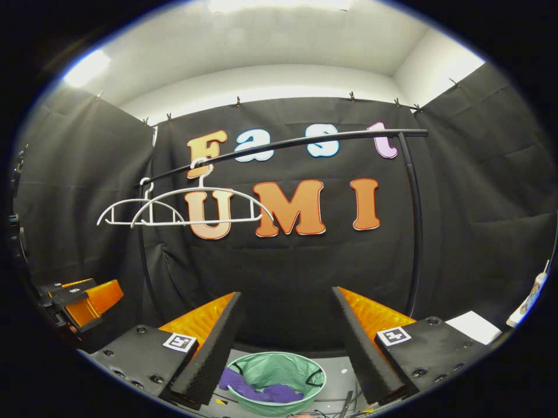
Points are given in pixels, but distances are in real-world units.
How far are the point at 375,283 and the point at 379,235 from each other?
0.350 meters

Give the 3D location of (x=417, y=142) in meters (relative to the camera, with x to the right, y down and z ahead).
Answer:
(0.986, -0.551, 0.990)

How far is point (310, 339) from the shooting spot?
38.04 inches

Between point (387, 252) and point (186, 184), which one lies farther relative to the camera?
point (186, 184)

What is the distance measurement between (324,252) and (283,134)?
865 millimetres

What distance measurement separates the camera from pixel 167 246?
114.7 centimetres

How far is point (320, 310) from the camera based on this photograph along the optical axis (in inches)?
38.84

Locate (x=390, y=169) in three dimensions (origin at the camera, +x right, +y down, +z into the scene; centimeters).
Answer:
(70.3, -29.1, 100.9)

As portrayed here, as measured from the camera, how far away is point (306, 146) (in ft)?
3.549

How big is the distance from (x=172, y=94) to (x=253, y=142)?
1435mm

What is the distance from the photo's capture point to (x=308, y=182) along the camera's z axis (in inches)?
41.47

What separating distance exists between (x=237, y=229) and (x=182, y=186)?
0.522 metres

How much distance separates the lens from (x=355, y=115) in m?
1.069

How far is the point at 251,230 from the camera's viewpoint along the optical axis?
1.075 meters

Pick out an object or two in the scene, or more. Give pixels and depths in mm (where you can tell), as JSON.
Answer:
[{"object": "white sheet", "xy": [475, 325]}, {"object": "purple garment", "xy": [257, 392]}, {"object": "bottle", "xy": [531, 298]}, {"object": "black rail", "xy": [285, 142], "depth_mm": 428}, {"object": "green laundry hamper", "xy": [279, 372]}]

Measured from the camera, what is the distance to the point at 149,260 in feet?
3.268
